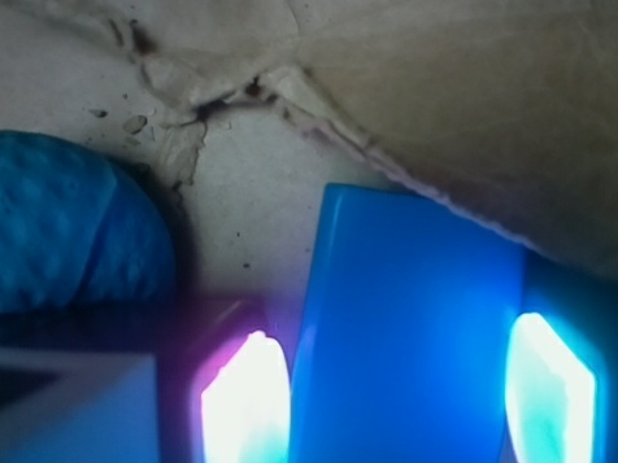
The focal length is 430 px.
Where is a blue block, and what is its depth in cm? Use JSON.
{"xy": [413, 298], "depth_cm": 6.1}
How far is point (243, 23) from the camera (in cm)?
6.7
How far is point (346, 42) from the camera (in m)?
0.069
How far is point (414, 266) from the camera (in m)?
0.061
